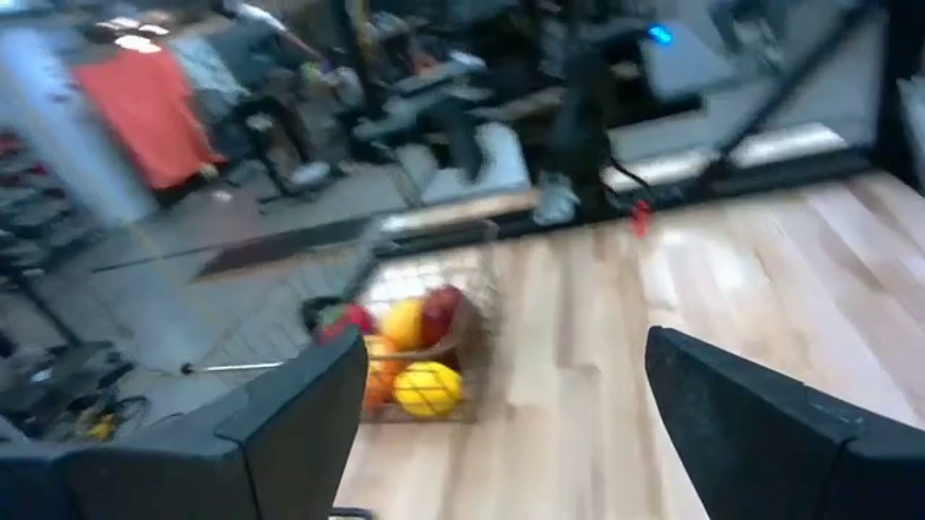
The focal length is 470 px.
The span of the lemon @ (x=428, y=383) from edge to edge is 2.7 inches.
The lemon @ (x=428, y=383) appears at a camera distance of 18.2 inches.
